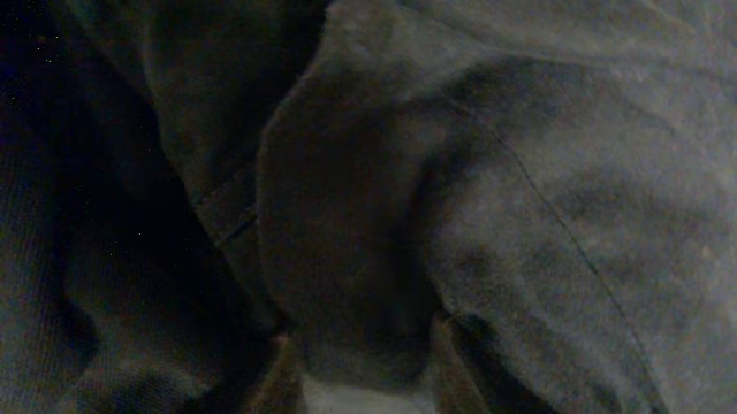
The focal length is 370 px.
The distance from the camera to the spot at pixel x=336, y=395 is 9.9 centimeters.
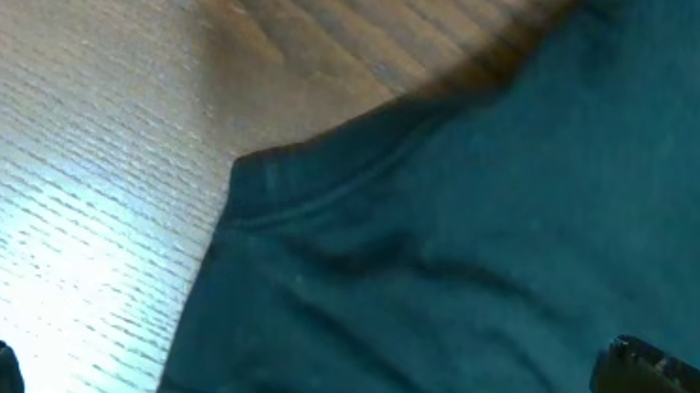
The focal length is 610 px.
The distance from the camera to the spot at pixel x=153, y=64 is 21.2 centimeters.
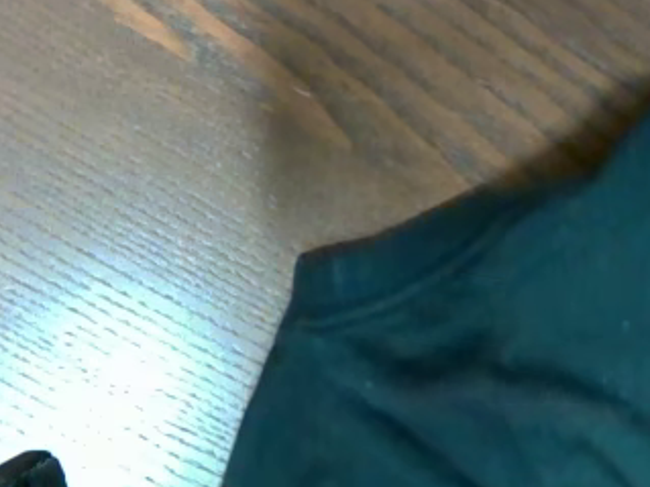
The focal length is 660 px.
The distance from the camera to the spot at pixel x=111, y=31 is 21.7 centimeters.
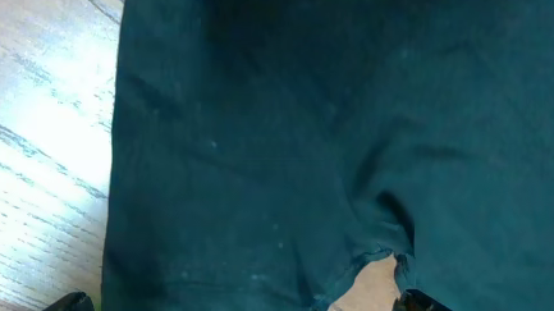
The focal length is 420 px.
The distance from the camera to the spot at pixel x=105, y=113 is 18.6 centimeters.
